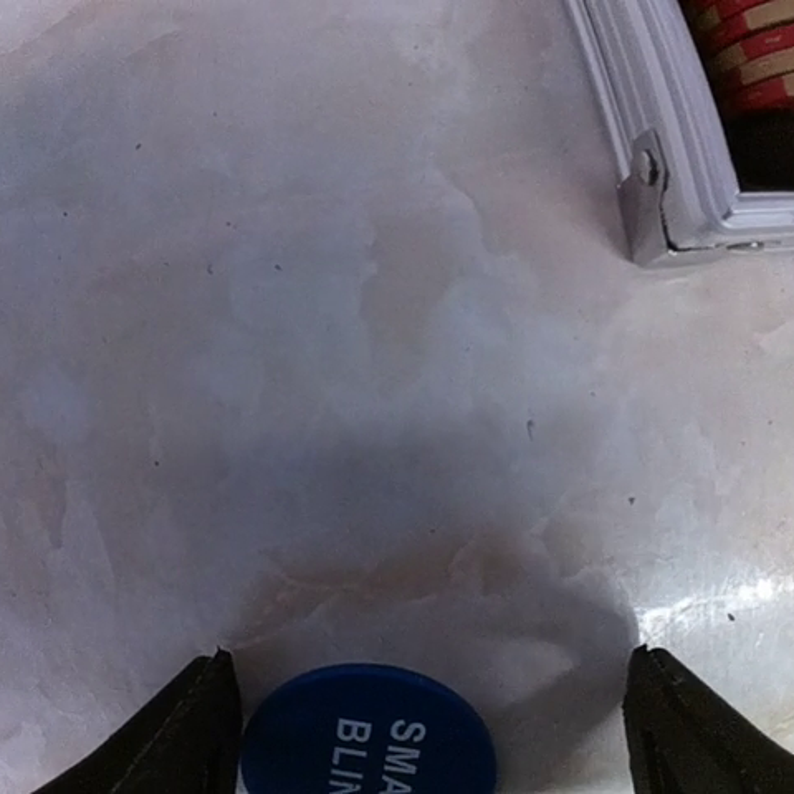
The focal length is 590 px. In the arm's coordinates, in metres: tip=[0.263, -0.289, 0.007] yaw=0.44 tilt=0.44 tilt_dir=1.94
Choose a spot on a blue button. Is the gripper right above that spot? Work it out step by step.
Blue button: at (349, 728)
Where the gripper would land: (430, 686)
Gap right in the picture: about -0.015 m
Gap up in the picture: about -0.008 m
Picture right, in the arm's axes = (cos(yaw), sin(yaw)) = (cos(0.44), sin(0.44)) = (0.905, 0.426)
Picture up, in the arm's axes = (-sin(yaw), cos(yaw)) = (-0.426, 0.905)
Move = gap right * picture right + gap up * picture up = -0.015 * (0.905, 0.426) + (-0.008) * (-0.426, 0.905) = (-0.010, -0.014) m
Goal = tip + move = (0.263, -0.289) + (-0.010, -0.014) = (0.253, -0.303) m
Distance to move = sqrt((-0.010)^2 + (-0.014)^2) = 0.017 m
Lined up (within 0.02 m)? 0.017 < 0.02, so yes
